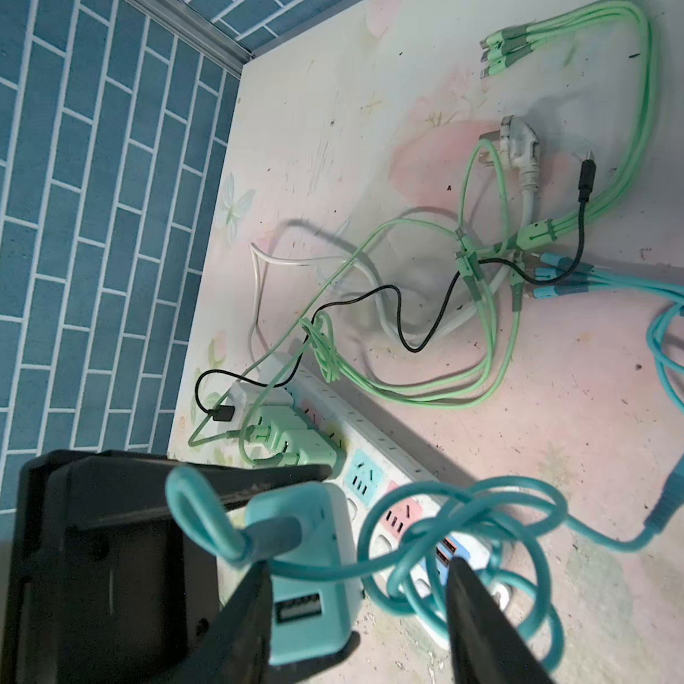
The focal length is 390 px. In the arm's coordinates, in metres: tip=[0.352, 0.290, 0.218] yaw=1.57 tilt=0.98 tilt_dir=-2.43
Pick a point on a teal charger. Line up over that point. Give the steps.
Teal charger: at (314, 611)
Going straight down, the gripper lands at: (359, 574)
Offset right in the image ~ -0.013 m
Offset up in the image ~ -0.010 m
Image right, in the arm's axes = (cos(yaw), sin(yaw)) = (cos(1.57), sin(1.57)) = (0.001, 1.000)
Image up, in the arm's axes = (-sin(yaw), cos(yaw)) = (-1.000, 0.001)
Move = offset right * image right + offset up * image up = -0.013 * (0.001, 1.000) + (-0.010) * (-1.000, 0.001) = (0.010, -0.013) m
New position = tip + move = (0.352, 0.290) + (0.010, -0.013) = (0.362, 0.277) m
Distance to move = sqrt(0.010**2 + (-0.013)**2) = 0.016 m
Lined up before the move (within 0.02 m)? 0.016 < 0.02, so yes
